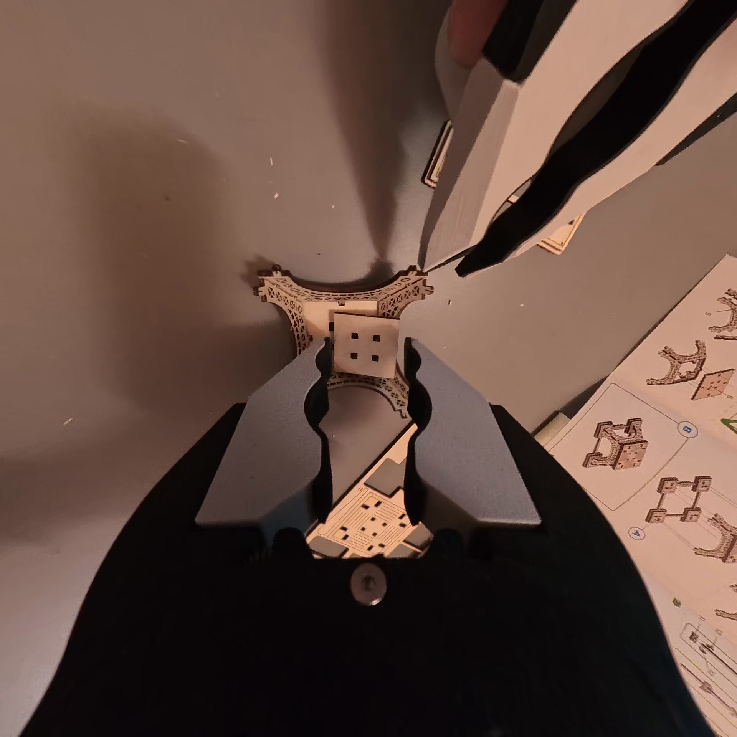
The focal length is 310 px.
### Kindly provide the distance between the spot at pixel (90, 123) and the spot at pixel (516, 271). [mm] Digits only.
194

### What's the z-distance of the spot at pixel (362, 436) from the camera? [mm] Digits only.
191

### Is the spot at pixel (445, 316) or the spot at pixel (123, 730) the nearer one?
spot at pixel (123, 730)

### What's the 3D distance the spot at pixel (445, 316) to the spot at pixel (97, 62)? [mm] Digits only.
170

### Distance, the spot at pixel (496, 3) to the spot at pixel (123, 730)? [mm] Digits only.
143

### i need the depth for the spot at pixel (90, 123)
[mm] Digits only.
115

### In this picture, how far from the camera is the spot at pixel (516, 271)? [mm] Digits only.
166

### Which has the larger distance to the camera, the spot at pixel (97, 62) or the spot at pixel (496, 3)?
spot at pixel (97, 62)

